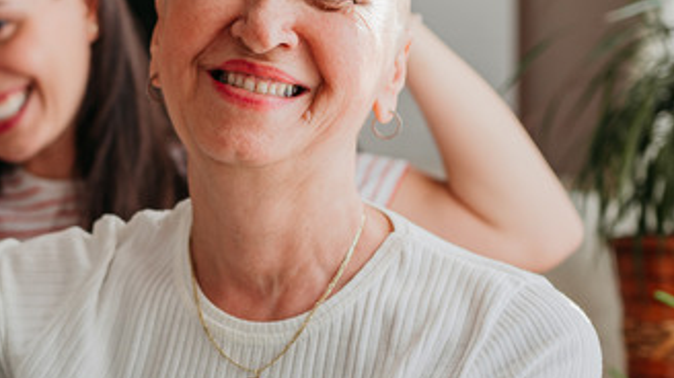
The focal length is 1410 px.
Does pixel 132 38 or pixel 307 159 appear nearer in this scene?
pixel 307 159

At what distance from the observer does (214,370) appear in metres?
1.09

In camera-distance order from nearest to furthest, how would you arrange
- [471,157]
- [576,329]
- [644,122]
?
1. [576,329]
2. [471,157]
3. [644,122]

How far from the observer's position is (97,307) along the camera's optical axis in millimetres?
1156

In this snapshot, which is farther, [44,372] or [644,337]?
[644,337]

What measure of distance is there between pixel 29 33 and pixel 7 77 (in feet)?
0.19

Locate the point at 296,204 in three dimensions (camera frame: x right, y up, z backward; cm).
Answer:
(-3, -1, -109)

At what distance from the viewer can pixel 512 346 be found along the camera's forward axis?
102cm

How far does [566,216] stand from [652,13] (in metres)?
0.91

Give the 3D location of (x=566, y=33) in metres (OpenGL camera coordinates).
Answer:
(0.78, 0.53, -5.00)

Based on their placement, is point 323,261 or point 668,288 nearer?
point 323,261

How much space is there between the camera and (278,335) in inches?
42.5

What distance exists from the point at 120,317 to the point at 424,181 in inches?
21.3

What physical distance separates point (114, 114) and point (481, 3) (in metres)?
3.16

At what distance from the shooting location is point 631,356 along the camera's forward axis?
1.99 meters

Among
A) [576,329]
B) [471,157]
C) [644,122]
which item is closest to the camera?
[576,329]

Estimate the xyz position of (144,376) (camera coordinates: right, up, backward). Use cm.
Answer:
(-15, -15, -111)

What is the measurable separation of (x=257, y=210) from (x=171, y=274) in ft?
0.40

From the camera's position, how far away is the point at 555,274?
7.78 feet

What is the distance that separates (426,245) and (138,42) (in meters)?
0.75

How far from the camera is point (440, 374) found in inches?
40.2

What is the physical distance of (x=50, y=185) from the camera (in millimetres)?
1648

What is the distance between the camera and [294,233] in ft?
3.59
